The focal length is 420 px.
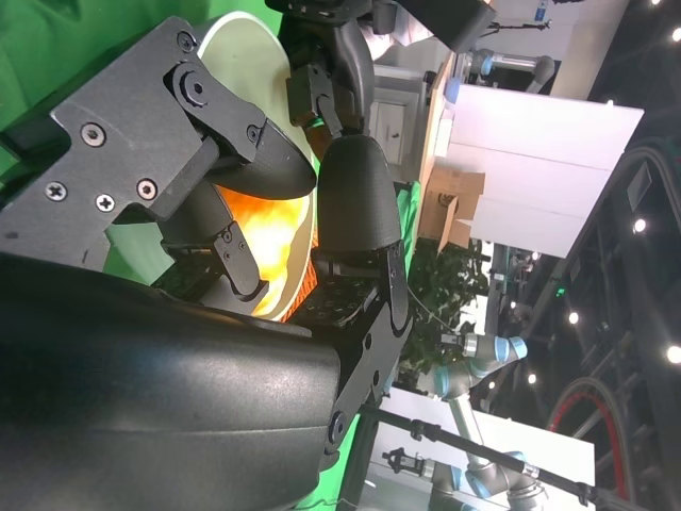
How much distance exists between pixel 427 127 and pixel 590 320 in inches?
144.17

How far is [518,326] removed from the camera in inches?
208.21

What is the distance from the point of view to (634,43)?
4.289 metres

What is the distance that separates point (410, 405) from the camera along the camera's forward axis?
6.177 ft

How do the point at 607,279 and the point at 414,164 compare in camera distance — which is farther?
the point at 607,279

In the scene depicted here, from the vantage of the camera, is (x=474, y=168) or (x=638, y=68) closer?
(x=474, y=168)

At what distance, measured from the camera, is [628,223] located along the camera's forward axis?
13.444 ft

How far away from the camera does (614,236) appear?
14.068 ft

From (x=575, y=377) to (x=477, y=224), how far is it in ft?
9.673

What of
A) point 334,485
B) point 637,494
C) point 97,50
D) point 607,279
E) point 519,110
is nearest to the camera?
point 97,50

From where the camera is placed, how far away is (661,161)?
376.2cm

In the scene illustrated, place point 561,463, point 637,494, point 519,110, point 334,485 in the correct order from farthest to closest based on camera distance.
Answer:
point 637,494 > point 519,110 > point 561,463 > point 334,485

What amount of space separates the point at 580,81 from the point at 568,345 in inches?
118.82

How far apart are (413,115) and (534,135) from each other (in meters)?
0.704

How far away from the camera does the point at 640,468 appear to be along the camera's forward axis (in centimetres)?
331.7

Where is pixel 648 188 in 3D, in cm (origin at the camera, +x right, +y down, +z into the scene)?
(286.3, -61.9, 387.2)

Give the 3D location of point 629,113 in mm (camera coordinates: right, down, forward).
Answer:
(1387, -690, 2002)

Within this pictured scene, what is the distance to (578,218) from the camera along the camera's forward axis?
2.436 m

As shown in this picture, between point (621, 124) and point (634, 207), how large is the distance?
249.9 centimetres

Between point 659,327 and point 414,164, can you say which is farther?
point 659,327

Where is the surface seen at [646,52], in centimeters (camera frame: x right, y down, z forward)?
(310.0, -208.0, 422.6)

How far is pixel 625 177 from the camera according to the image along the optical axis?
168.59 inches

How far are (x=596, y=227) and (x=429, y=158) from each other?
11.615 feet
